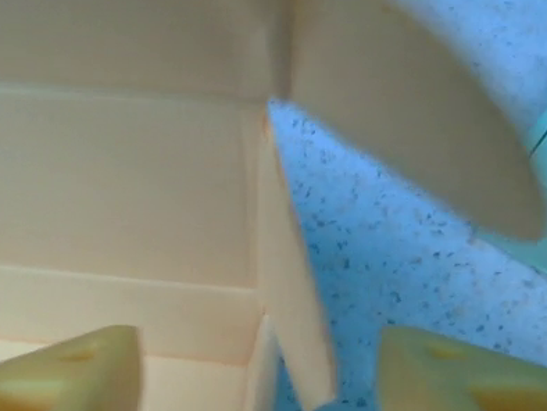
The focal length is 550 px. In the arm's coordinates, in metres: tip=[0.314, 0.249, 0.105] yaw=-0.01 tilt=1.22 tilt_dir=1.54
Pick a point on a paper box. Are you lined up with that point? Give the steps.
Paper box: at (40, 188)
Where the gripper would land if lowered vertically: below the image
Offset right in the image ≈ -0.050 m
Offset up in the image ≈ 0.042 m
Image right, in the arm's axes = (cos(yaw), sin(yaw)) = (cos(-0.01), sin(-0.01)) = (1.000, -0.010)
Image up, in the arm's axes = (-sin(yaw), cos(yaw)) = (0.010, 1.000)
Move = offset right × image right + offset up × image up = -0.050 × (1.000, -0.010) + 0.042 × (0.010, 1.000) = (-0.050, 0.043) m
Goal = tip + move = (0.314, 0.249) + (-0.050, 0.043) = (0.264, 0.292) m
Length of the move = √((-0.050)² + 0.043²) = 0.066 m
Lined up (within 0.02 m)? 0.066 ≥ 0.02, so no
